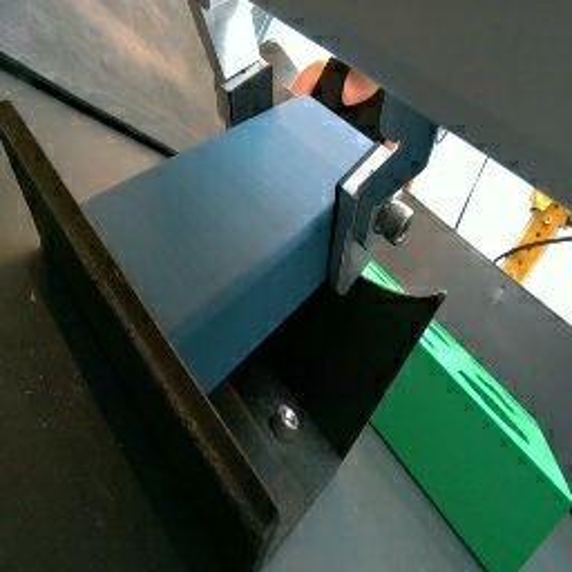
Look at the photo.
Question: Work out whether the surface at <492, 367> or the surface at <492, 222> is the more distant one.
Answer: surface at <492, 222>

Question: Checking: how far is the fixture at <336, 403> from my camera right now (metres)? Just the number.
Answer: 0.152

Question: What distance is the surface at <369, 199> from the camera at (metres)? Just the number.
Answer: 0.107

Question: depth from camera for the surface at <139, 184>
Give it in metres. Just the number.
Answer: 0.105

